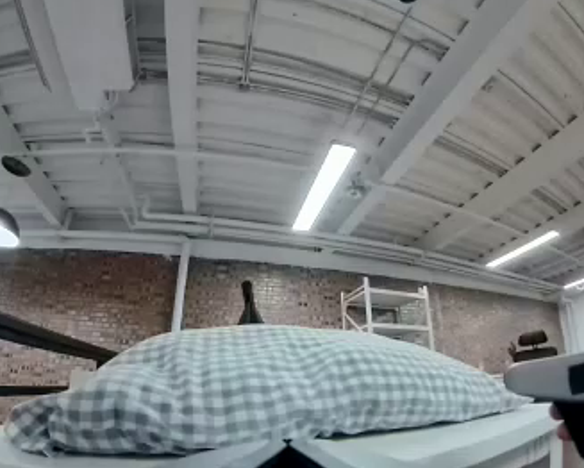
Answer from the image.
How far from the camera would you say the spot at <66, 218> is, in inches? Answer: Its depth is about 121.1 inches.
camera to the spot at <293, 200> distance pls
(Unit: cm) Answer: Approximately 340.1 centimeters.
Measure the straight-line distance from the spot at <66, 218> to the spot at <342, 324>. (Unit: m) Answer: Roughly 3.989 meters in a straight line.
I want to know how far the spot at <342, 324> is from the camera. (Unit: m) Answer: The spot at <342, 324> sits about 3.370 meters away.
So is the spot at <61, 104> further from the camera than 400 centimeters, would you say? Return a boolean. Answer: False
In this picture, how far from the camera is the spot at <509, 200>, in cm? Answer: Around 273.6 centimeters.
